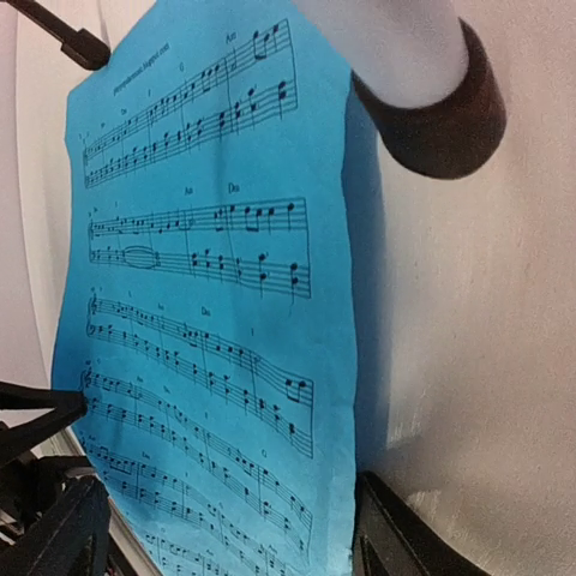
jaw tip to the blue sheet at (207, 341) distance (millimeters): 61
